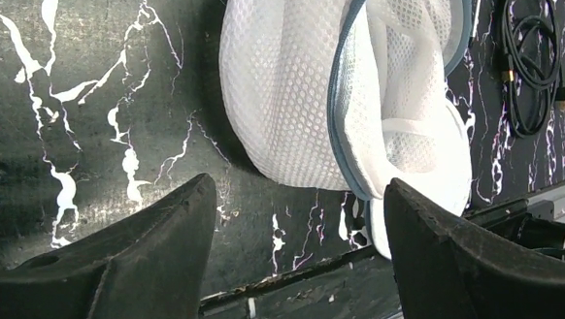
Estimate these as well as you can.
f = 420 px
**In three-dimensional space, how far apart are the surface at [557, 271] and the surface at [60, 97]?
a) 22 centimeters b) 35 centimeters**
a) 22 centimeters

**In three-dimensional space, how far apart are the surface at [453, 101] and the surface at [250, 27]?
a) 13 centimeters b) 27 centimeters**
b) 27 centimeters

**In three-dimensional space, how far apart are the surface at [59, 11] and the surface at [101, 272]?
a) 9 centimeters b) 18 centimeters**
b) 18 centimeters

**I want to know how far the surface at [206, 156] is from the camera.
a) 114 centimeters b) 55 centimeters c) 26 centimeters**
c) 26 centimeters

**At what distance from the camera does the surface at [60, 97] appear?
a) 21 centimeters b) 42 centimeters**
a) 21 centimeters

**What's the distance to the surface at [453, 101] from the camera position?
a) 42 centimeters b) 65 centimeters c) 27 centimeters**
a) 42 centimeters

